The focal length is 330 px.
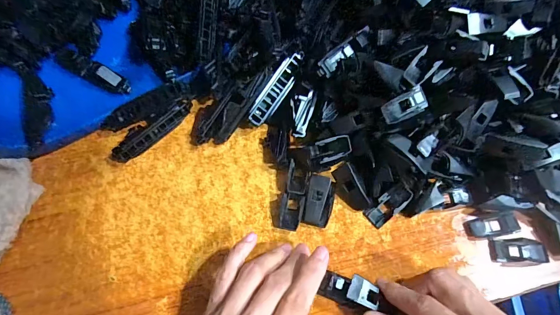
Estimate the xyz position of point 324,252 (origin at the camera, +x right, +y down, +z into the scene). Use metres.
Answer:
(0.031, 0.066, 0.228)

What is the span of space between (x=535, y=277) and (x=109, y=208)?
1.166 ft

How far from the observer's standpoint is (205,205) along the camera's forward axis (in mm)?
286

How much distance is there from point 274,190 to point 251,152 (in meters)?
0.043

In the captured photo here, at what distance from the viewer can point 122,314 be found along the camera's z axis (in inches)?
9.95

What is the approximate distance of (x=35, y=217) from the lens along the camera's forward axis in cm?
28.2

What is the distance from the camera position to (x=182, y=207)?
0.937 feet

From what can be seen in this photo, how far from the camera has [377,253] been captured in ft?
0.880

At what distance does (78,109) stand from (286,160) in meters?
0.202

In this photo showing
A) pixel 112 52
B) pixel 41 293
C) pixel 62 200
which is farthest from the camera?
pixel 112 52

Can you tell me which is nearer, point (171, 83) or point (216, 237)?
point (216, 237)

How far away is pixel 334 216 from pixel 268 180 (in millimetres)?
66

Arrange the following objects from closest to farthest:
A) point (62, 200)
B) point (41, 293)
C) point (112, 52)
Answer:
point (41, 293) < point (62, 200) < point (112, 52)

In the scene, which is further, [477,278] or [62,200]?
[62,200]

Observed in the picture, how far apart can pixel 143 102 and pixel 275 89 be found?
12.6cm

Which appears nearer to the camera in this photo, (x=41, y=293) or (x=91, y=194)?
(x=41, y=293)

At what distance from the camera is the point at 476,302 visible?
0.197m

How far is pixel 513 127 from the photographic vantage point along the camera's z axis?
0.259 m

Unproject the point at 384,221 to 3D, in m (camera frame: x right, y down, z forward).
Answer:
(0.088, 0.054, 0.274)

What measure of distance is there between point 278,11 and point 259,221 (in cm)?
19.6

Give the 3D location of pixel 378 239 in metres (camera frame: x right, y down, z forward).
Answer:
(0.082, 0.069, 0.272)

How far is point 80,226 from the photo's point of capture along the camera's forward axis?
280 mm

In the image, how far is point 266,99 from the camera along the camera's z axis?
0.301 metres
